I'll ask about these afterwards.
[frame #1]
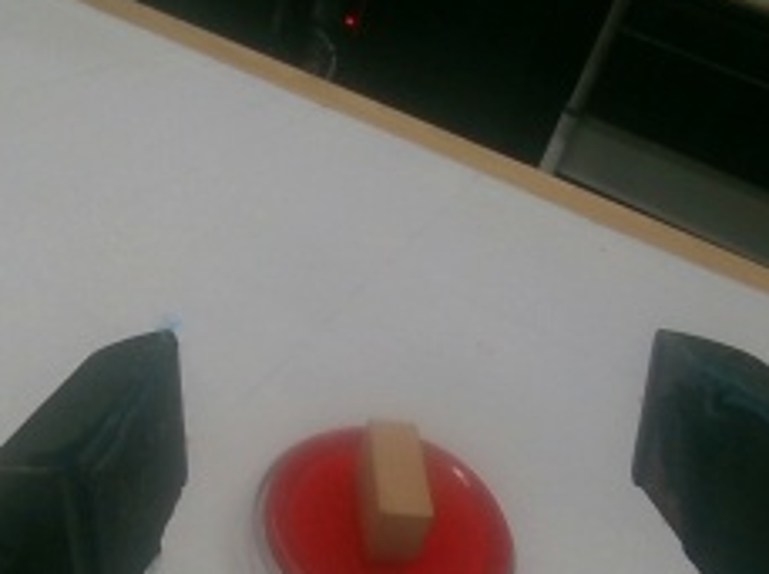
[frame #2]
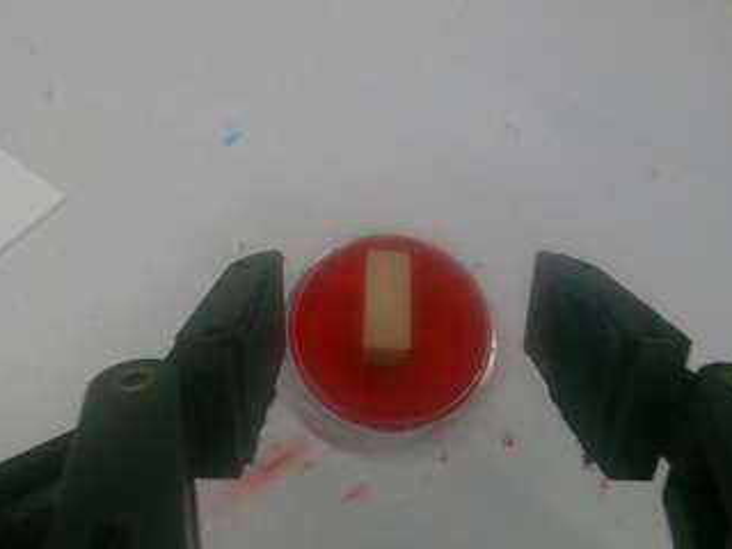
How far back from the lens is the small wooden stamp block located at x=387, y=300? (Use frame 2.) 16.5 centimetres
